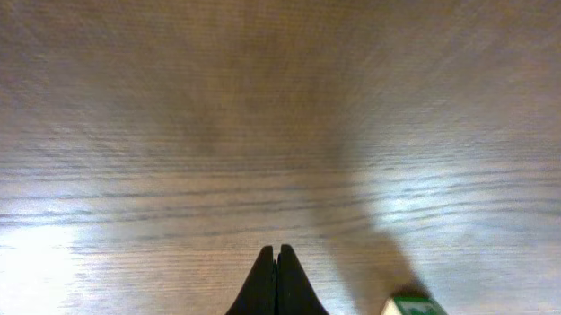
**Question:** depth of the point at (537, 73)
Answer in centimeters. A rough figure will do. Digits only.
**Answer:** 13

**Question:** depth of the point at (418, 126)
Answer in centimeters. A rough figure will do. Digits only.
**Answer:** 13

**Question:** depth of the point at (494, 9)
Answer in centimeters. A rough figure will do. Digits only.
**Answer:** 12

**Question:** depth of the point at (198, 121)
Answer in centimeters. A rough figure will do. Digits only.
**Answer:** 11

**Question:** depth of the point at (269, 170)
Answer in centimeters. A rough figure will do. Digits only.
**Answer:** 13

